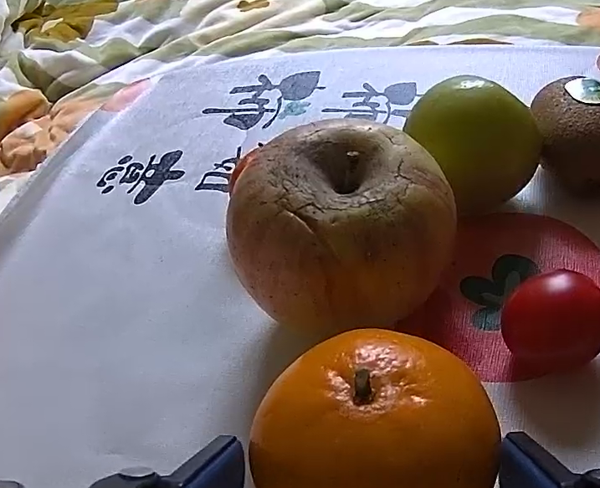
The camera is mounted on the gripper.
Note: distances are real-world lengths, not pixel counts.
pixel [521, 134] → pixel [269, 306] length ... 11.5 centimetres
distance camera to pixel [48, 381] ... 22.5 centimetres
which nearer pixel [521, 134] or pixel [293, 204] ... Pixel [293, 204]
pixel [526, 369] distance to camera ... 18.0 centimetres
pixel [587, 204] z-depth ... 23.2 centimetres
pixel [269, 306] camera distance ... 18.6 centimetres
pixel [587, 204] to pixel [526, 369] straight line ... 8.9 centimetres
